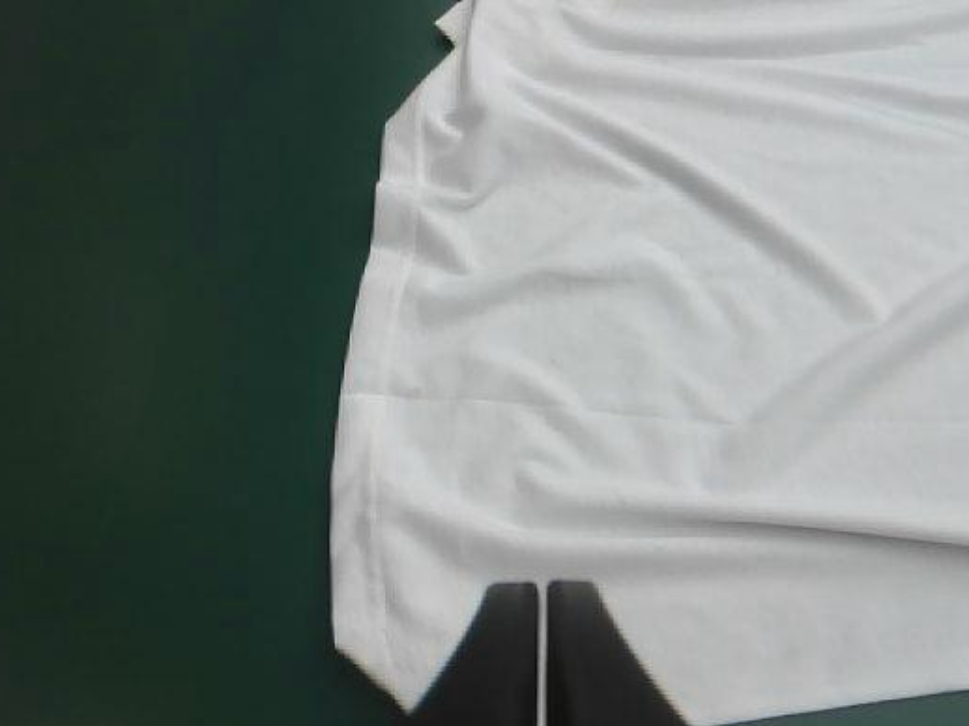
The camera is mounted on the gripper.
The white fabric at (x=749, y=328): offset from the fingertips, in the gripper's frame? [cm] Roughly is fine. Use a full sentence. Go 10 cm to the right, 5 cm down and 32 cm forward.
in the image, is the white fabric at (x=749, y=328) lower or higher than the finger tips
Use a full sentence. In the image, the white fabric at (x=749, y=328) appears higher than the finger tips.
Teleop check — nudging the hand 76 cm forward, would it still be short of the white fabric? no
